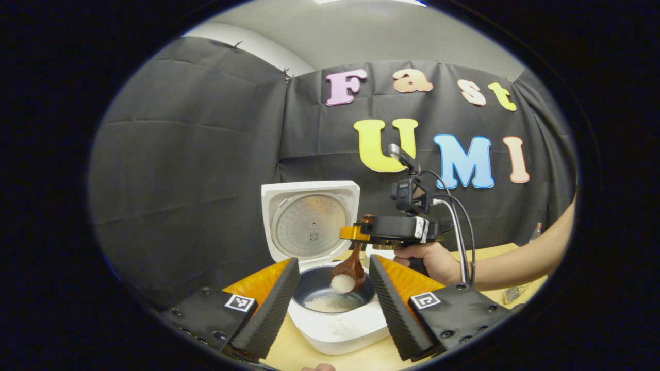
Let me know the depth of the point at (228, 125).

71.1 centimetres

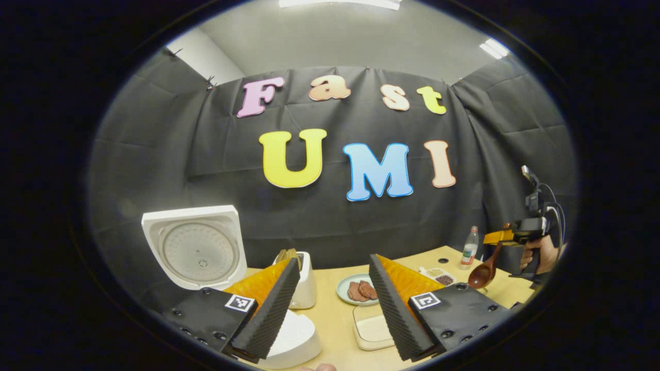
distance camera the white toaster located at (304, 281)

41.9 centimetres

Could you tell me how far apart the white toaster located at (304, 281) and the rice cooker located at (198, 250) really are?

31.8 centimetres

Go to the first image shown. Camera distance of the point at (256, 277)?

8.8 centimetres

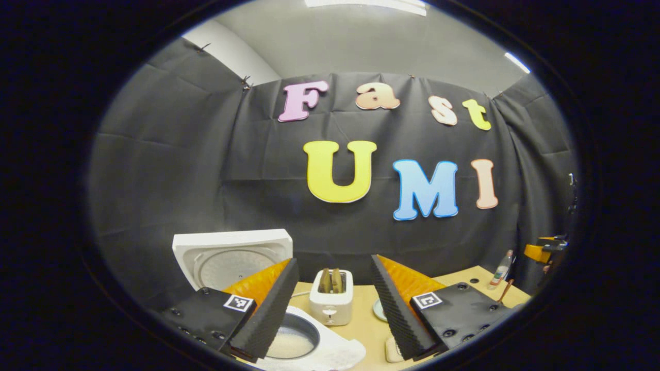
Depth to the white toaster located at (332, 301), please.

37.1 centimetres

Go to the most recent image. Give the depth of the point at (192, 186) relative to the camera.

61.7 centimetres

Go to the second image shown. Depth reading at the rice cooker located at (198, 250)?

27.2 centimetres

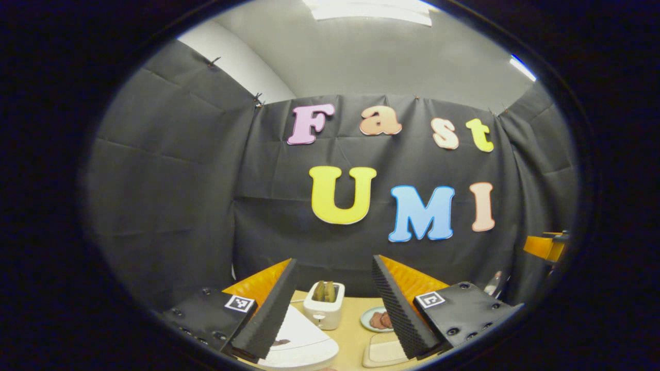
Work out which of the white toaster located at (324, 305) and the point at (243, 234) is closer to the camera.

the white toaster located at (324, 305)

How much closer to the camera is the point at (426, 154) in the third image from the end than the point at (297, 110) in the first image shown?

21.9 centimetres

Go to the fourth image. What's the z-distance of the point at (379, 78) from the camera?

181.4 centimetres

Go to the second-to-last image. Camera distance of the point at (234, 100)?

84.3 centimetres

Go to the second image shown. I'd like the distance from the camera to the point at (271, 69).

172.1 centimetres

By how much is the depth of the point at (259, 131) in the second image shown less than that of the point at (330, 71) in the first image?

14.2 centimetres

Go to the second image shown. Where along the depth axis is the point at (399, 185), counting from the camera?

79.4 centimetres

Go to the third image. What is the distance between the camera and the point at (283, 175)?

79.2 centimetres

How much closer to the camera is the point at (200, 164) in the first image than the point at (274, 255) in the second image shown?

18.1 centimetres

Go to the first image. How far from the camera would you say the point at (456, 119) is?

64.2 centimetres

